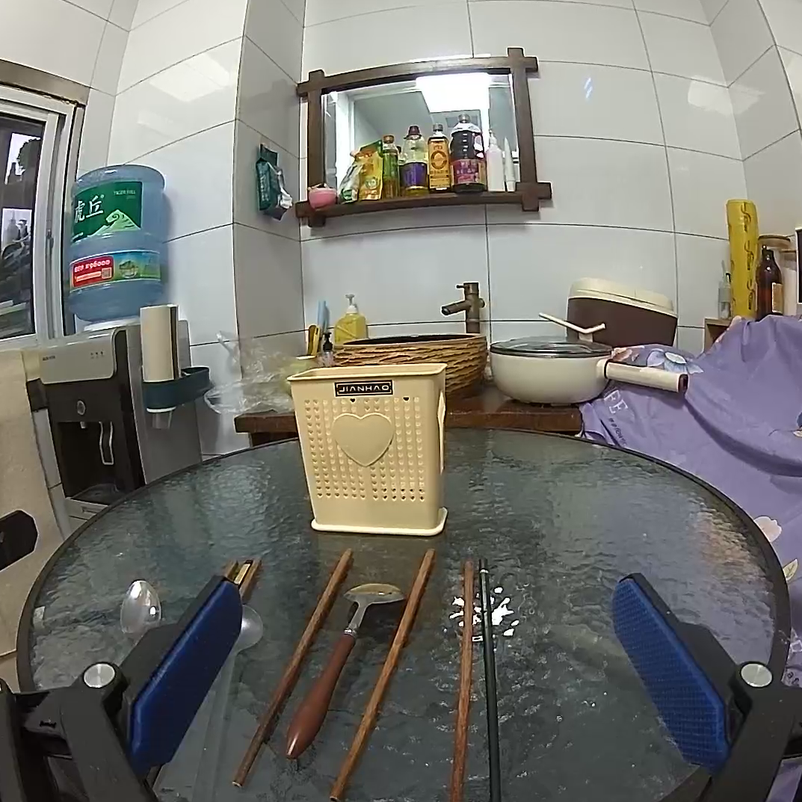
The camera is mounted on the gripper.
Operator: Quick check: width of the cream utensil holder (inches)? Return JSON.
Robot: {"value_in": 5.3}
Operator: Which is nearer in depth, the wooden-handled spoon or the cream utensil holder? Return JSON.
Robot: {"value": "wooden-handled spoon"}
